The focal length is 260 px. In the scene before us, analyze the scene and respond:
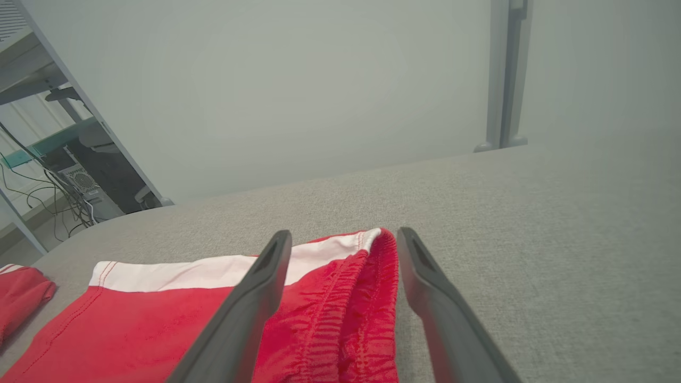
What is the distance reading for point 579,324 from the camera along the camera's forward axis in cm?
14.4

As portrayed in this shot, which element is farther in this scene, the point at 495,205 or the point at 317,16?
the point at 317,16

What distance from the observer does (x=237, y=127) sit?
62.5 cm

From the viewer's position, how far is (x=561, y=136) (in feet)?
1.831

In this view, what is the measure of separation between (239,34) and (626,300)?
0.638m

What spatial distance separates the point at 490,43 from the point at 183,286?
0.615 m

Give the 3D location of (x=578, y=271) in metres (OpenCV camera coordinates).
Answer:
(0.159, 0.054, 0.169)

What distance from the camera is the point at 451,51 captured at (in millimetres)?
495

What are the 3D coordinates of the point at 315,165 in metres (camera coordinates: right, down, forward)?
(-0.063, -0.062, 0.667)

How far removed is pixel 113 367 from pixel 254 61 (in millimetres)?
532

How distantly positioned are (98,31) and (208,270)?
0.615 meters

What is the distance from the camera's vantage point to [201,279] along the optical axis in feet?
0.806

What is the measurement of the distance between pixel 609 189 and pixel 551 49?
0.398 metres

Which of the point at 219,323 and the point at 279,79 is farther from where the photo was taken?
the point at 279,79

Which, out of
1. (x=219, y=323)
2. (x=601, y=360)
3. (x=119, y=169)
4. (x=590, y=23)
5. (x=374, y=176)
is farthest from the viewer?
(x=119, y=169)

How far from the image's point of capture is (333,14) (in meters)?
0.480

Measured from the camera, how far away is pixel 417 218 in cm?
24.9

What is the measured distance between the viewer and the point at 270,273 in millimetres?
84

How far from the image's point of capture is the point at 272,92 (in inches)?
22.49

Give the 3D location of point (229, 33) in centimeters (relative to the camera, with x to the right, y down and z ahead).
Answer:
(-21.9, -31.0, 50.9)

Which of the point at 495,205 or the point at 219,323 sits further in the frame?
the point at 495,205

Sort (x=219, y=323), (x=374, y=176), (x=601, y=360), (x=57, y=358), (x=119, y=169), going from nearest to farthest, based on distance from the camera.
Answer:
(x=219, y=323)
(x=601, y=360)
(x=57, y=358)
(x=374, y=176)
(x=119, y=169)

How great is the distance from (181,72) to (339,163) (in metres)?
0.403
